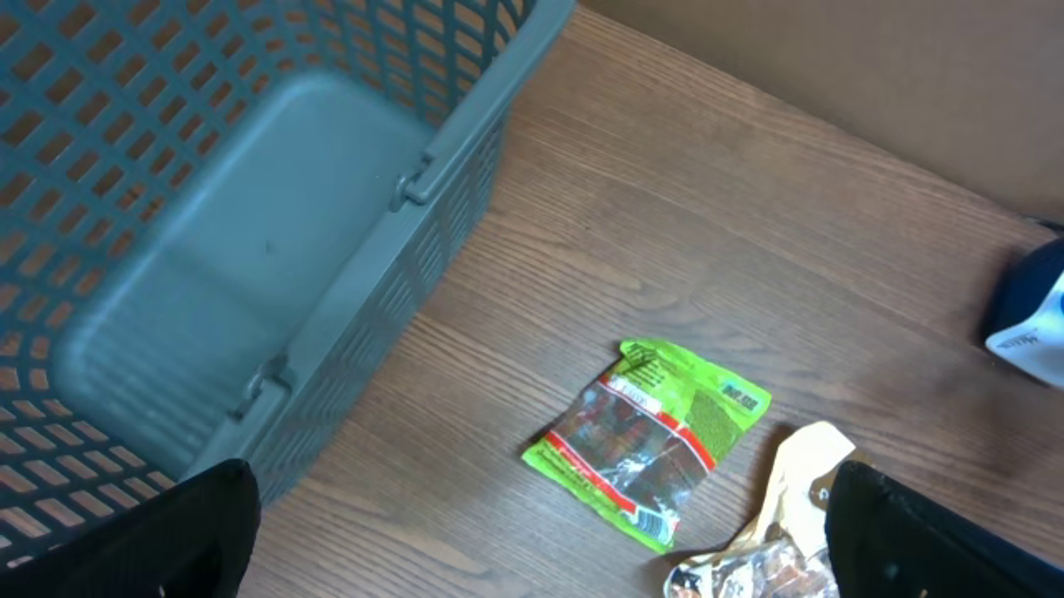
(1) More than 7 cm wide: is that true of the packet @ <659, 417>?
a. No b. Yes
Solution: b
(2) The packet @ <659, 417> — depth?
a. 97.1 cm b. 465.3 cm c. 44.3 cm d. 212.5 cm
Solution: c
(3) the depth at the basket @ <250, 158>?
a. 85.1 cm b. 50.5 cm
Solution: b
